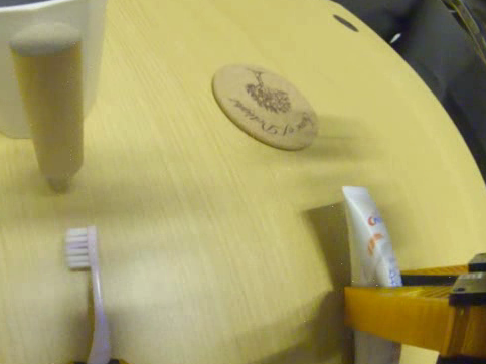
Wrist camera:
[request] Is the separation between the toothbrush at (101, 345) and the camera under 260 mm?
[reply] Yes.
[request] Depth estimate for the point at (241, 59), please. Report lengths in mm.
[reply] 286
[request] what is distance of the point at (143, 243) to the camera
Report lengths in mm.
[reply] 159
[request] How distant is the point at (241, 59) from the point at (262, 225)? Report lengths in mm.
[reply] 178
